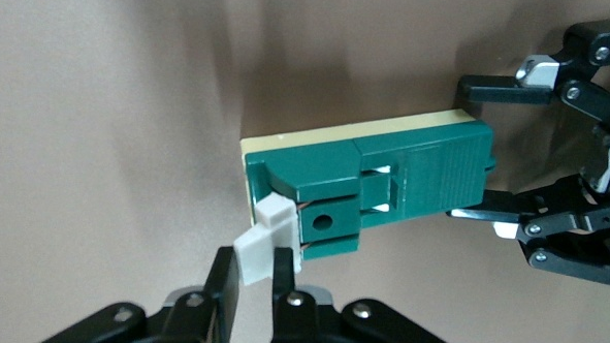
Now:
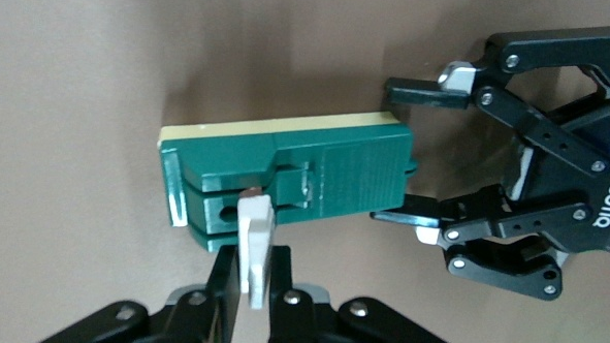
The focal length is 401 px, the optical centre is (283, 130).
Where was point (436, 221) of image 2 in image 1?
[515, 216]
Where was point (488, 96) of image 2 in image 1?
[575, 90]
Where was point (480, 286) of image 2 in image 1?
[551, 275]
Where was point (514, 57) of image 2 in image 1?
[604, 49]
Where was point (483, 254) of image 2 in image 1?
[565, 246]
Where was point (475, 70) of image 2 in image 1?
[559, 64]
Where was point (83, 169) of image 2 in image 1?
[167, 184]
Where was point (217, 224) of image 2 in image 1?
[310, 233]
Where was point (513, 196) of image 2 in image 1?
[599, 188]
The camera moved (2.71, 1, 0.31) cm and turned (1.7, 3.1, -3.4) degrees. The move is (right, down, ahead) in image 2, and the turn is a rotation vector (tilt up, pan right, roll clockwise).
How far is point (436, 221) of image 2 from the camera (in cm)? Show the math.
Same point in image 1: (515, 216)
Lens distortion: small
Corrected for the turn = (515, 216) rotated by (-1.7, -3.1, 3.4) degrees = (483, 239)
Parallax in x = 483 - 436 = 47 px
Pixels from centre = 483 - 283 = 200 px
Depth = (focal length × move right - pixels from centre × move ahead) / parallax = (401 × 2.71 - 200 × 0.31) / 47 = (1086.71 - 62) / 47 = 1024.71 / 47 = 21.8 cm
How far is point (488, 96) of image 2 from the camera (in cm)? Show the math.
Same point in image 1: (575, 90)
Lens distortion: small
Corrected for the turn = (575, 90) rotated by (-1.7, -3.1, 3.4) degrees = (544, 119)
Parallax in x = 544 - 488 = 56 px
Pixels from centre = 544 - 283 = 261 px
Depth = (focal length × move right - pixels from centre × move ahead) / parallax = (401 × 2.71 - 261 × 0.31) / 56 = (1086.71 - 80.91) / 56 = 1005.8 / 56 = 18.0 cm
